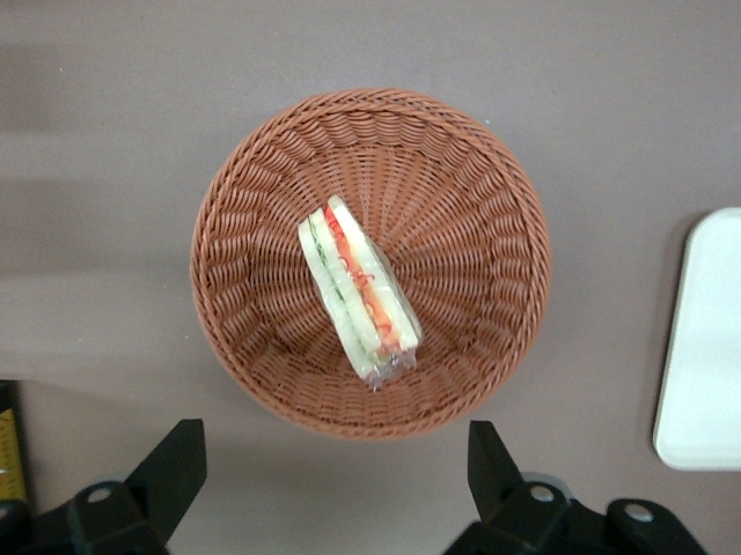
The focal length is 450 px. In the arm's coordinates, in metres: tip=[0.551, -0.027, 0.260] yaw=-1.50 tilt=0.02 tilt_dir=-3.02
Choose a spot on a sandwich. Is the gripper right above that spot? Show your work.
Sandwich: pixel (360, 289)
Where the gripper would land: (354, 318)
Gap right in the image ≈ 0.004 m
Gap up in the image ≈ 0.017 m
Image right, in the arm's axes = (cos(yaw), sin(yaw)) = (cos(-1.50), sin(-1.50)) = (0.071, -0.997)
Image up, in the arm's axes = (-sin(yaw), cos(yaw)) = (0.997, 0.071)
Move = gap right × image right + gap up × image up = 0.004 × (0.071, -0.997) + 0.017 × (0.997, 0.071) = (0.017, -0.003) m
Target = tip + move = (0.551, -0.027) + (0.017, -0.003) = (0.568, -0.030) m
Length of the move = √(0.017² + (-0.003)²) = 0.017 m
Lined up (within 0.02 m)? 0.017 < 0.02, so yes
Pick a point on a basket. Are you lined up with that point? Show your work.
Basket: pixel (243, 231)
Where the gripper would land: (354, 318)
Gap right in the image ≈ -0.097 m
Gap up in the image ≈ 0.054 m
Image right, in the arm's axes = (cos(yaw), sin(yaw)) = (cos(-1.50), sin(-1.50)) = (0.071, -0.997)
Image up, in the arm's axes = (-sin(yaw), cos(yaw)) = (0.997, 0.071)
Move = gap right × image right + gap up × image up = -0.097 × (0.071, -0.997) + 0.054 × (0.997, 0.071) = (0.047, 0.101) m
Target = tip + move = (0.551, -0.027) + (0.047, 0.101) = (0.598, 0.074) m
Length of the move = √(0.047² + 0.101²) = 0.111 m
Lined up (within 0.02 m)? 0.111 ≥ 0.02, so no
